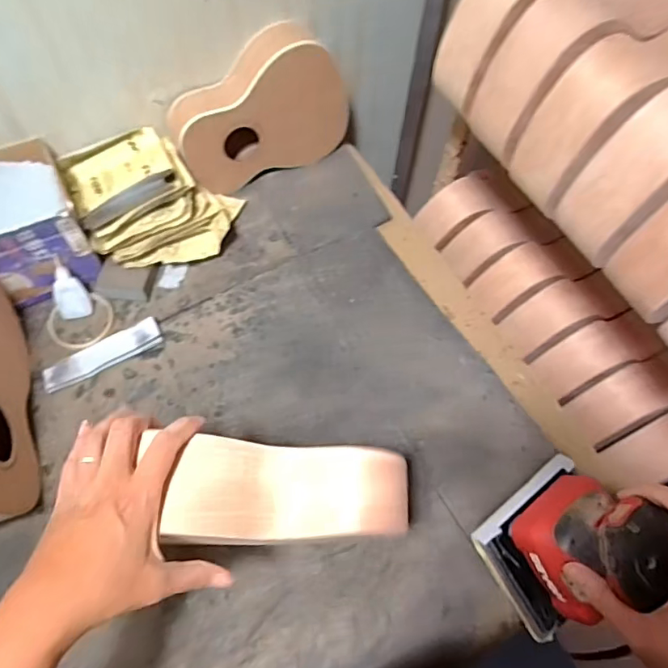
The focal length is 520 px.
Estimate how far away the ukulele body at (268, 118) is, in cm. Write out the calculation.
Endpoints: (183, 159), (337, 67)
Real size ≈ 27.5 cm
Size in pixels = √((337 - 183)² + (159 - 67)²) = 179 px
Distance = focal length · real size / size in pixels = 520 · 27.5 / 179 = 79.9 cm
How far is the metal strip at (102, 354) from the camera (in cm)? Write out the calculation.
Endpoints: (43, 385), (160, 328)
Real size ≈ 17.5 cm
Size in pixels = √((160 - 43)² + (385 - 328)²) = 130 px
Distance = focal length · real size / size in pixels = 520 · 17.5 / 130 = 70.0 cm
